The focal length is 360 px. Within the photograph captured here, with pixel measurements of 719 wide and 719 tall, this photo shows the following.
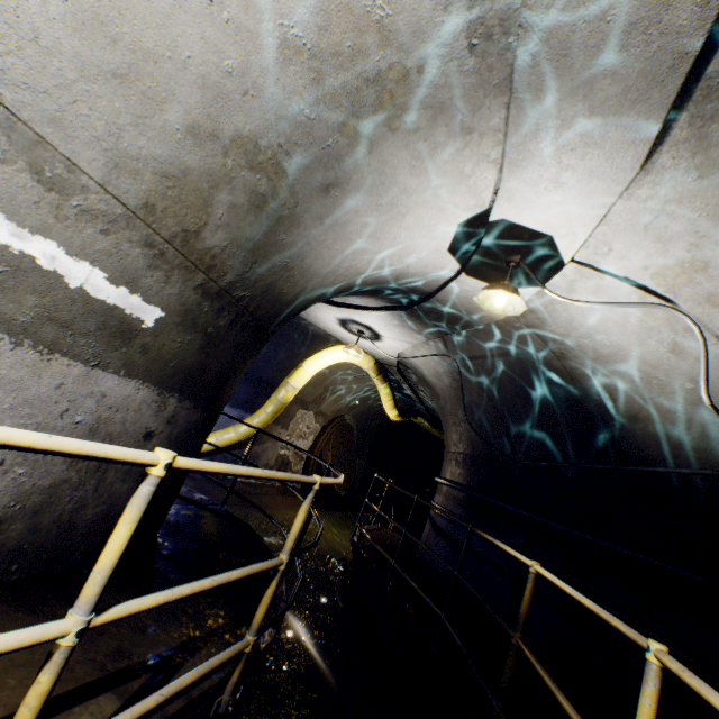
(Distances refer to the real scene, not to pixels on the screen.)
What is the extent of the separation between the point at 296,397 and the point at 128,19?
29.3ft

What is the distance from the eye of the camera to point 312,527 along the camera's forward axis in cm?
1010

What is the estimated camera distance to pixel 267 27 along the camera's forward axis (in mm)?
1860

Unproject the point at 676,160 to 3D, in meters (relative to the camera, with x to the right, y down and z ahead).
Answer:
(1.94, -1.22, 2.20)

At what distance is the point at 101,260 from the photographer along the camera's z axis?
207cm

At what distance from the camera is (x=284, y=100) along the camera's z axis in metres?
2.17

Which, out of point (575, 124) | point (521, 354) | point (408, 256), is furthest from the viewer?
point (521, 354)

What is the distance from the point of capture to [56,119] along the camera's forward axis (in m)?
1.68

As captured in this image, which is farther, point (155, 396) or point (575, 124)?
point (155, 396)

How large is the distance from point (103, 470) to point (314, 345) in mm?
6830

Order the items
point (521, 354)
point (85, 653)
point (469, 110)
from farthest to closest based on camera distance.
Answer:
point (521, 354)
point (469, 110)
point (85, 653)

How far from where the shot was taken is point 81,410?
226cm

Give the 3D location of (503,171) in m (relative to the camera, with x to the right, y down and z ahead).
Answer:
(1.06, -1.39, 2.65)

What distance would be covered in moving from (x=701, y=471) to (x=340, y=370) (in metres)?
8.14

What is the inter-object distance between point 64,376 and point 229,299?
4.03ft

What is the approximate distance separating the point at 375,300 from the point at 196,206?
3.68 meters

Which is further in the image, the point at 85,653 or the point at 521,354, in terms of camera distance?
the point at 521,354

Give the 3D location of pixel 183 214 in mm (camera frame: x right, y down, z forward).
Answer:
(-1132, -937, 2314)

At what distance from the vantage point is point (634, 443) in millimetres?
3779

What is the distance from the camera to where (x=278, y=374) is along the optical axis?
9.50 metres

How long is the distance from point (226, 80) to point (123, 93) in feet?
1.72

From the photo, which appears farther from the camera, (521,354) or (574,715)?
(521,354)

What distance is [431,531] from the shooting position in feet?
22.8
